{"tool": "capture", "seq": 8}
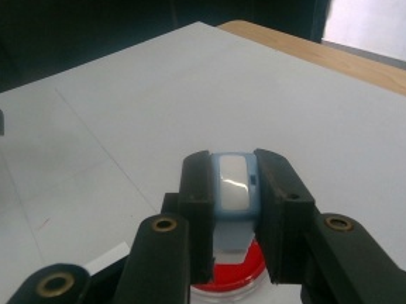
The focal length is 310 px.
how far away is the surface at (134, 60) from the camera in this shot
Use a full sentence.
From where the picture was taken, the surface at (134, 60) is about 48.5 cm away.

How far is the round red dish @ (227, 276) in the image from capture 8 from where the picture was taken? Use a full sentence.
The range from the camera to the round red dish @ (227, 276) in the image from capture 8 is 19.5 cm.

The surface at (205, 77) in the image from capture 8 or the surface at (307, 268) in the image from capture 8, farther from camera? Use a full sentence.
Measured from the camera, the farther of the surface at (205, 77) in the image from capture 8 and the surface at (307, 268) in the image from capture 8 is the surface at (205, 77) in the image from capture 8.

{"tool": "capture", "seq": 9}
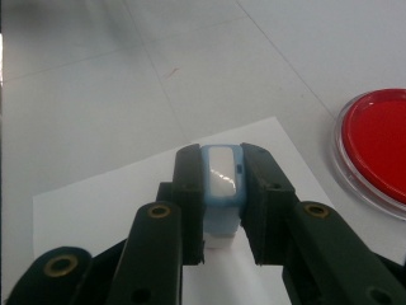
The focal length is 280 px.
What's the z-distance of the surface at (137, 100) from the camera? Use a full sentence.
The range from the camera to the surface at (137, 100) is 18.4 cm.

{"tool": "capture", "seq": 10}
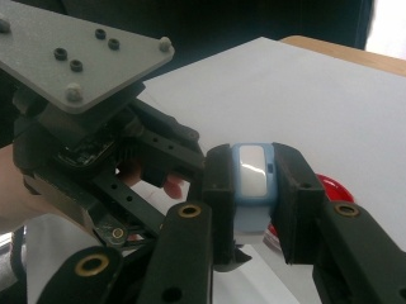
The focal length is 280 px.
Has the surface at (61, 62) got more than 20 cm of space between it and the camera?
no

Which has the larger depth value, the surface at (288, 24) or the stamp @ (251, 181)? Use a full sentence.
Comparing the surface at (288, 24) with the stamp @ (251, 181), the object at greater depth is the surface at (288, 24).

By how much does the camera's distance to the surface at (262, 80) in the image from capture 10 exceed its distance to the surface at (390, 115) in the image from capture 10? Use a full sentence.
Along the optical axis, the surface at (262, 80) in the image from capture 10 lies beyond the surface at (390, 115) in the image from capture 10 by 12.9 cm.

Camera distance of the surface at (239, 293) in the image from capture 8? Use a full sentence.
The z-distance from the camera to the surface at (239, 293) in the image from capture 8 is 19.7 cm.

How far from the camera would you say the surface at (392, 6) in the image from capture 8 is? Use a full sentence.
The range from the camera to the surface at (392, 6) in the image from capture 8 is 137.4 cm.

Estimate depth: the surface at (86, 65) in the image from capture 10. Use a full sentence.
Relative to the camera, the surface at (86, 65) in the image from capture 10 sits at a depth of 10.9 cm.

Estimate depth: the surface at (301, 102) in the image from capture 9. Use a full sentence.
The surface at (301, 102) in the image from capture 9 is at a depth of 18.1 cm.

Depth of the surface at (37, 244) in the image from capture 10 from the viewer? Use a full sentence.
The distance between the camera and the surface at (37, 244) in the image from capture 10 comes out to 26.6 cm.

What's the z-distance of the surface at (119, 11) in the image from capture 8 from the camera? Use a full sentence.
From where the picture was taken, the surface at (119, 11) in the image from capture 8 is about 107.9 cm away.

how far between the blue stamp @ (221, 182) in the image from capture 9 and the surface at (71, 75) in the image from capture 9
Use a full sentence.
The Euclidean distance from the blue stamp @ (221, 182) in the image from capture 9 to the surface at (71, 75) in the image from capture 9 measures 16.3 cm.

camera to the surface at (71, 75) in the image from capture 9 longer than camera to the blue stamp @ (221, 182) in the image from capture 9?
yes

